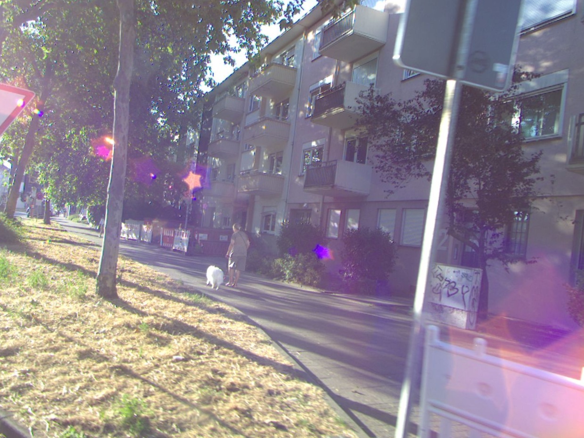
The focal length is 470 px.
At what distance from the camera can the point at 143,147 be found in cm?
3556

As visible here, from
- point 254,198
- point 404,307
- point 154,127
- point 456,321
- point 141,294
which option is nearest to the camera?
point 141,294

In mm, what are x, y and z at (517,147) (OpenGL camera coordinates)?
(4695, 1441, -10470)

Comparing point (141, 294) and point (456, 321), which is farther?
point (456, 321)

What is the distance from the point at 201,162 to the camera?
3921 centimetres

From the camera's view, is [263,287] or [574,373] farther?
[263,287]

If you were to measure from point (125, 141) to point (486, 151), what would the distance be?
24.2ft

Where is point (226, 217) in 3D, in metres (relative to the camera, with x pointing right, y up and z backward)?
(-4.70, 0.09, -32.61)

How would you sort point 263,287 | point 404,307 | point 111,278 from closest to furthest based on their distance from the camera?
1. point 111,278
2. point 404,307
3. point 263,287

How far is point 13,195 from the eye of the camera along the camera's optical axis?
75.0ft

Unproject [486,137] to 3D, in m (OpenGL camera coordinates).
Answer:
(3.23, 1.30, -8.29)

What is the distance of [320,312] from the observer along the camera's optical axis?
29.6 ft

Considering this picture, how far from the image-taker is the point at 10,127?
239 inches

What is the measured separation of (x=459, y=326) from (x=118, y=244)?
6.31 metres

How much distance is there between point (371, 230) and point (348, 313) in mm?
8413

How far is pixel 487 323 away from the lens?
10020mm

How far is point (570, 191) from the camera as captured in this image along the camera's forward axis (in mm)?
11220

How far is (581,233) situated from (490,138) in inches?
164

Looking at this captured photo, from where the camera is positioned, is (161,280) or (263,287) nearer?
(161,280)

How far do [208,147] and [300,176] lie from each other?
12.2 meters

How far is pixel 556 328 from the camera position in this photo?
11.1 metres

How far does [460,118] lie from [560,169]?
419 inches

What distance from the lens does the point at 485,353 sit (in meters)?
7.27
